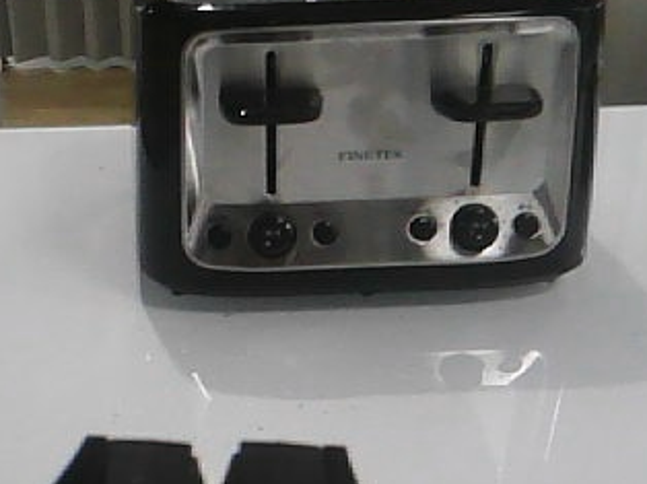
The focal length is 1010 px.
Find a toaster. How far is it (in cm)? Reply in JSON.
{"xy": [367, 110], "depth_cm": 54.8}
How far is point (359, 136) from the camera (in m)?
0.554
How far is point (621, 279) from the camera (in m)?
0.616
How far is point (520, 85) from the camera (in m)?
0.544
